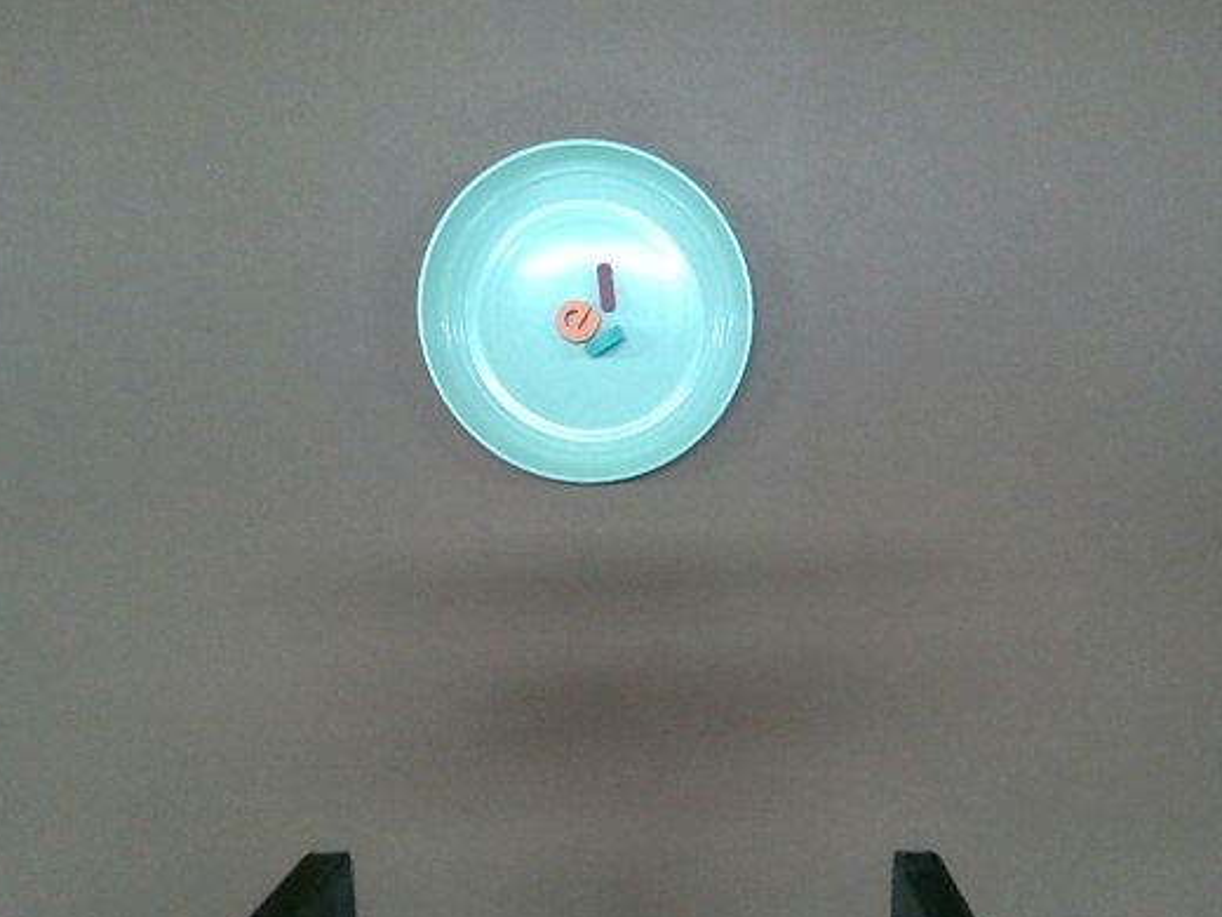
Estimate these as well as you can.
Edge to edge, the plate near (518, 248) spans 19.6 cm.
The camera depth at the plate near (518, 248) is 54.6 cm.
